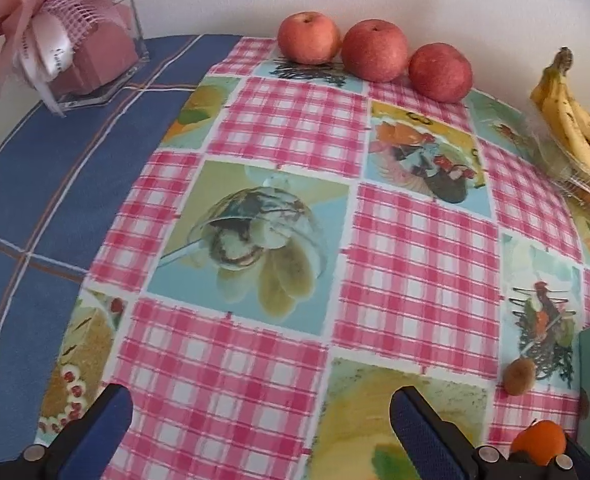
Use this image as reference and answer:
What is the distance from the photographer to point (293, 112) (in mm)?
262

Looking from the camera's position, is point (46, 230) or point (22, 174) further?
point (22, 174)

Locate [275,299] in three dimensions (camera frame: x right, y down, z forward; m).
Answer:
(-0.011, 0.034, 0.180)

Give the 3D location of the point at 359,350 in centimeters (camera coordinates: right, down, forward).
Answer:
(3.8, 6.1, 16.7)

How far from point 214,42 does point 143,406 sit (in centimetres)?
42.2

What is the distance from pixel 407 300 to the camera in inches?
7.25

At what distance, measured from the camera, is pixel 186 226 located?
20.2 centimetres

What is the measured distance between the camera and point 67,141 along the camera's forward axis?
0.254m

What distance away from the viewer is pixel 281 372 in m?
0.158

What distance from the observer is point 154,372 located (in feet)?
0.500

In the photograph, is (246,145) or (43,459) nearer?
(43,459)

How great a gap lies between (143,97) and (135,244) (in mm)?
192

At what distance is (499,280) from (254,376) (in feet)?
0.610

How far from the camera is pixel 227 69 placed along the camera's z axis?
30.3cm

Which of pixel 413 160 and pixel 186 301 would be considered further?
pixel 413 160

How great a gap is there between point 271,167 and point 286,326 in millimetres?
119

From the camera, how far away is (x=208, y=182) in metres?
0.221

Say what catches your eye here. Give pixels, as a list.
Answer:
- pink gift arrangement [49,39]
